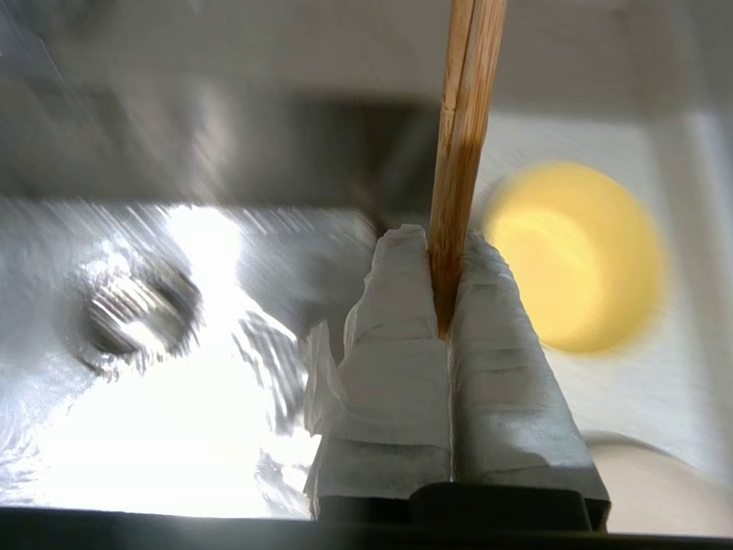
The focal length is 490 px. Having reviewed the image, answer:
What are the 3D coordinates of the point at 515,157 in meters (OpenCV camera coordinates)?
(0.109, -0.085, 0.352)

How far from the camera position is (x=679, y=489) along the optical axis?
29.6cm

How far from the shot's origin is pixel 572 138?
365mm

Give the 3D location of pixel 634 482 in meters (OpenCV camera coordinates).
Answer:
(0.169, 0.130, 0.299)

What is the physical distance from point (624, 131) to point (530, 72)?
8.8cm

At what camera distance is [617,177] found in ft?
1.185

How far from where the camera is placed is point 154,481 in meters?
0.428

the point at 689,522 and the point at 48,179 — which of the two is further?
the point at 48,179

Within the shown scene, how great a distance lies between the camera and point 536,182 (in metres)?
0.335

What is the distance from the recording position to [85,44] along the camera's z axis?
0.318m

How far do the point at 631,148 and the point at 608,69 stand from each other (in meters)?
0.072

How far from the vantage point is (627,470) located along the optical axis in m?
0.300

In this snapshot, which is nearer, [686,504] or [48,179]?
[686,504]

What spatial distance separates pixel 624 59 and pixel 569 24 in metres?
0.053

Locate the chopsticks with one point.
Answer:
(463, 137)

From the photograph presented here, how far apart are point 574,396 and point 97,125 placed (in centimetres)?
38.5

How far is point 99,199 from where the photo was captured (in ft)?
1.511
